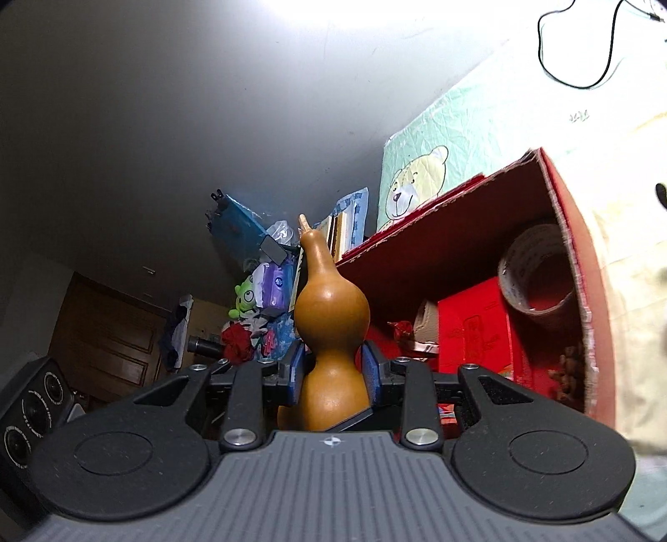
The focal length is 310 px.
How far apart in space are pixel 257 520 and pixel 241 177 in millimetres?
868

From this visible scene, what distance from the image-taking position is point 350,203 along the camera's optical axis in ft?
2.265

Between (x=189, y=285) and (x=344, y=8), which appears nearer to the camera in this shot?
(x=344, y=8)

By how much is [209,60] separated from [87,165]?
0.685 meters

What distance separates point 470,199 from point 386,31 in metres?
0.408

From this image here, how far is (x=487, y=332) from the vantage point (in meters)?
0.238

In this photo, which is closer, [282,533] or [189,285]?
[282,533]

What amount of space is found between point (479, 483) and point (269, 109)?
27.73 inches

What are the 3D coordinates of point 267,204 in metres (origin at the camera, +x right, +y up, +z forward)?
(-0.203, 0.197, 0.906)

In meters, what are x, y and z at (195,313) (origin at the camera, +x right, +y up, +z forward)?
(-0.569, -0.175, 1.174)

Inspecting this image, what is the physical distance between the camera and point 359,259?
328mm

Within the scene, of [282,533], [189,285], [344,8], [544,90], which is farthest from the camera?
[189,285]

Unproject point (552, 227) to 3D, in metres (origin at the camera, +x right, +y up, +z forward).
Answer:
(0.178, 0.036, 0.208)

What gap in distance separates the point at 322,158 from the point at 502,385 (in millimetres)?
715

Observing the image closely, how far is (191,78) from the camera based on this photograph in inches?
20.88

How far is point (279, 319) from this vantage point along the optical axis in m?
0.824

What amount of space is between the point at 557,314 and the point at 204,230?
111.8 cm

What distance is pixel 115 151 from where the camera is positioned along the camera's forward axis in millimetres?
738

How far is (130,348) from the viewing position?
2032 mm

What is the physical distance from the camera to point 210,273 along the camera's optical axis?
1.403m

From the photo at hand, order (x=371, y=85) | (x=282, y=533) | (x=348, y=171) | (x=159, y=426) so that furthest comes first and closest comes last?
(x=348, y=171) → (x=371, y=85) → (x=159, y=426) → (x=282, y=533)

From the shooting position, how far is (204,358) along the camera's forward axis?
113.5 cm

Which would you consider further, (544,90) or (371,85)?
(371,85)
